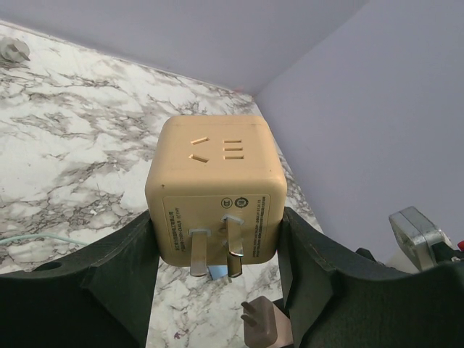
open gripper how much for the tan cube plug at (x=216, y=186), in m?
About 0.054 meters.
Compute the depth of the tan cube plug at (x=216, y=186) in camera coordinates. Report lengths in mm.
About 107 millimeters.
